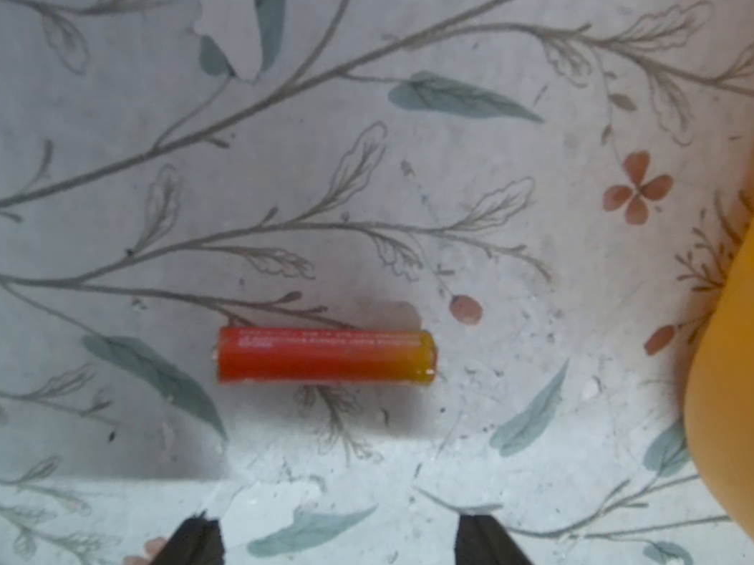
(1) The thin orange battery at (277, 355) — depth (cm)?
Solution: Roughly 9.4 centimeters
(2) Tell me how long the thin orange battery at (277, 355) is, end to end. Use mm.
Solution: Roughly 44 millimeters
